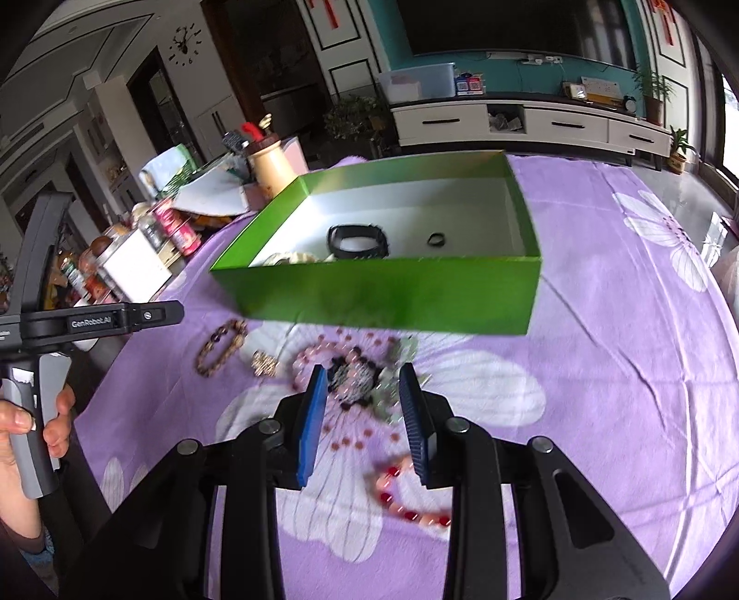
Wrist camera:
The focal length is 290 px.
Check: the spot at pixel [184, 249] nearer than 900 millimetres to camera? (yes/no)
Yes

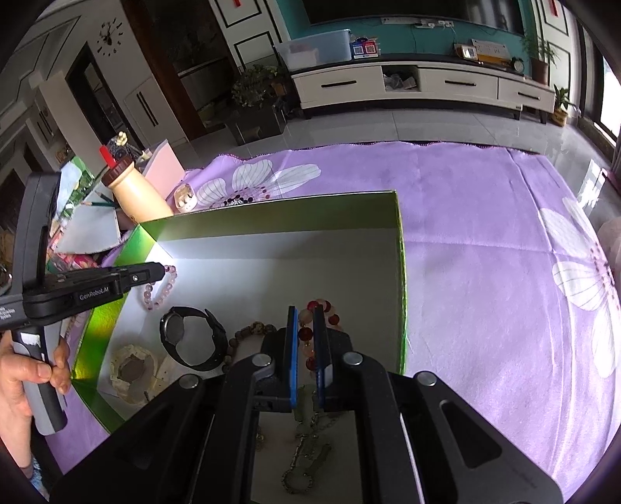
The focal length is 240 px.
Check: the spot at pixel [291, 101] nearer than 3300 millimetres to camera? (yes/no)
Yes

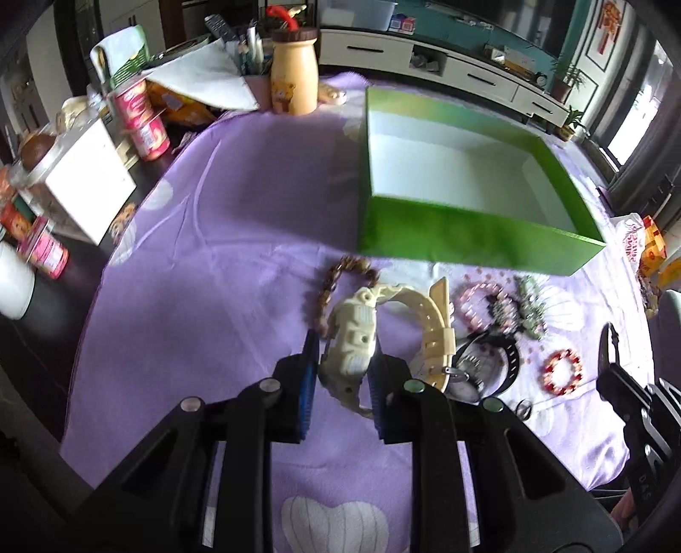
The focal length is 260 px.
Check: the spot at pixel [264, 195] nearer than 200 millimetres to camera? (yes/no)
No

